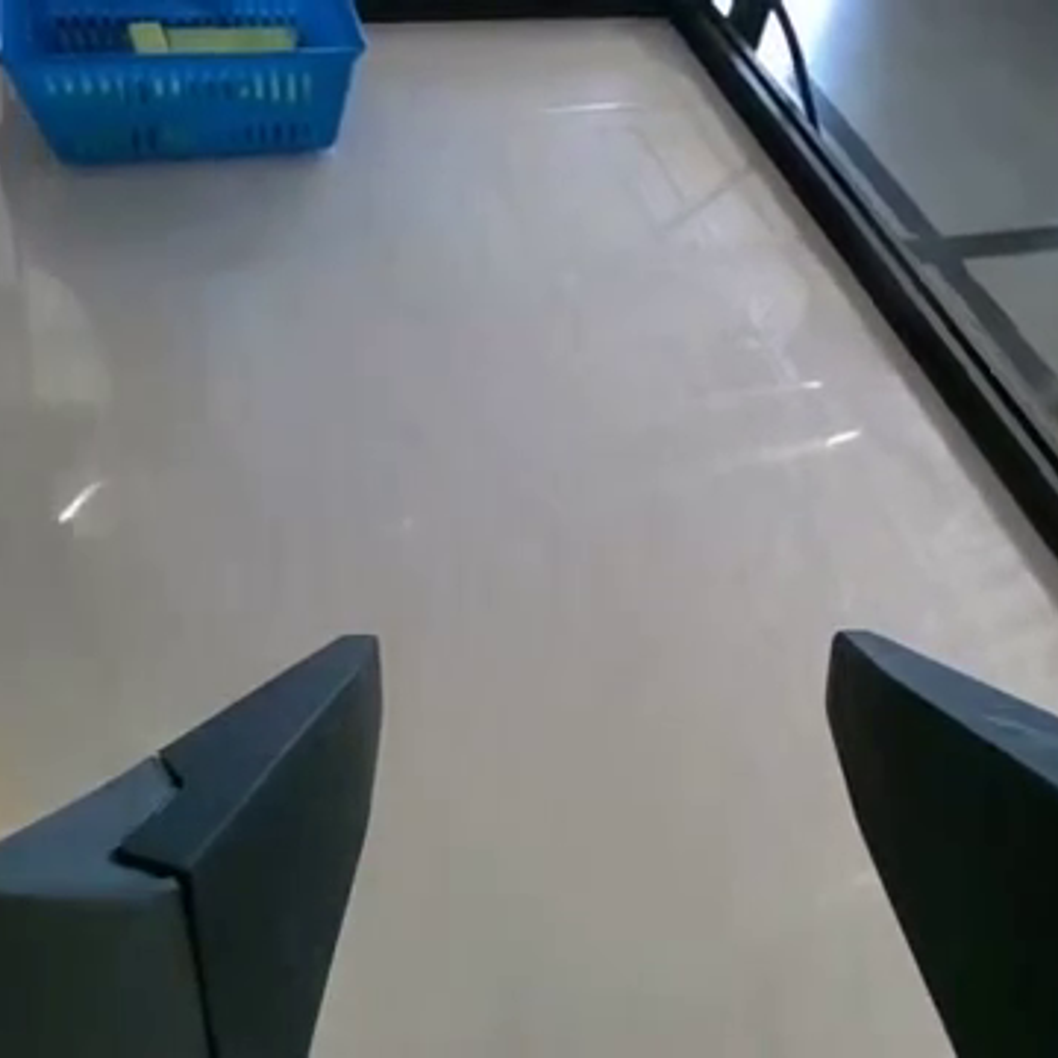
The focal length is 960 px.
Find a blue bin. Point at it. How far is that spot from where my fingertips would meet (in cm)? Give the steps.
Where the fingertips would meet: at (630, 682), depth ~ 10.9 cm
Blue bin: at (121, 104), depth ~ 40.6 cm
Ahead = object depth - fingertip depth = 40.6 - 10.9 = 29.7 cm
Right of the fingertips ~ -18.8 cm
Down from the fingertips ~ -19.6 cm
Straight-line distance = sqrt(ahead**2 + right**2 + down**2) = sqrt(29.7**2 + (-18.8)**2 + (-19.6)**2) = 40.2 cm
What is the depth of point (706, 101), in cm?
54.2
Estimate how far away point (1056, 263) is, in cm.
190.7
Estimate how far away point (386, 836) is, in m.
0.279
